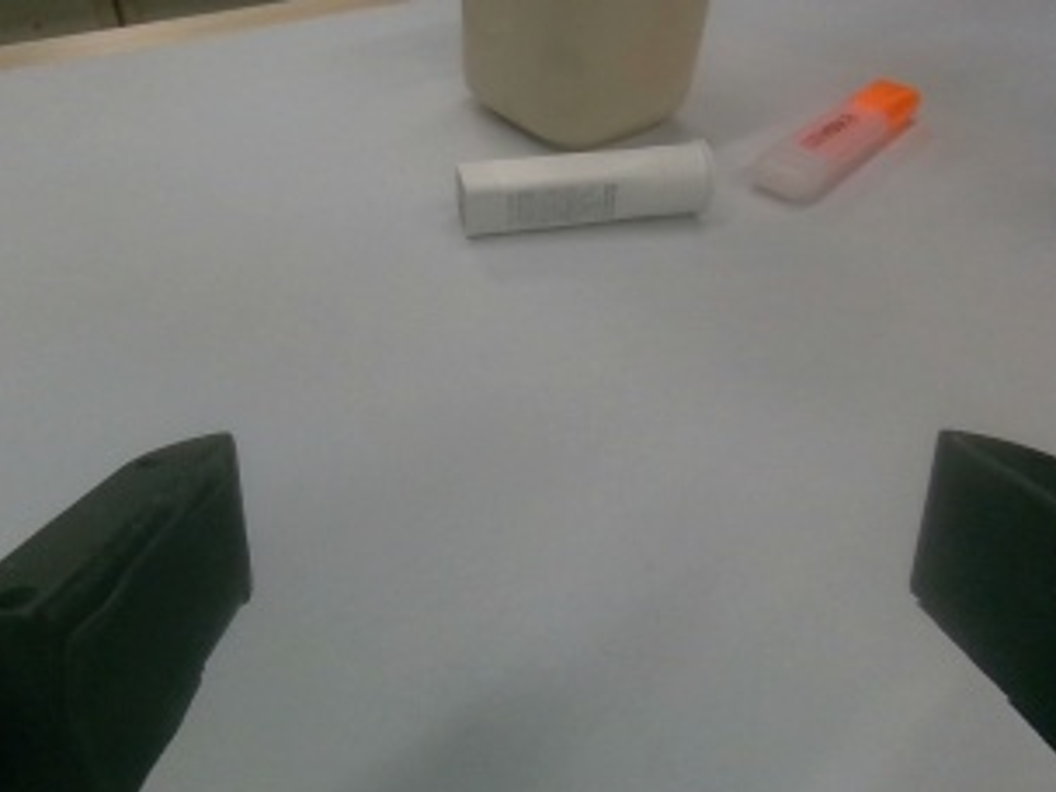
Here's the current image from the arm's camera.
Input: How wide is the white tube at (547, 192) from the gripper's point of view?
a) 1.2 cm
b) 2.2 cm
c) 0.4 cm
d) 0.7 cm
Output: b)
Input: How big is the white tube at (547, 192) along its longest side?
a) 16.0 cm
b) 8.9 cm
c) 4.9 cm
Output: b)
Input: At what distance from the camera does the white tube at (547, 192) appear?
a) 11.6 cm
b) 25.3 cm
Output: b)
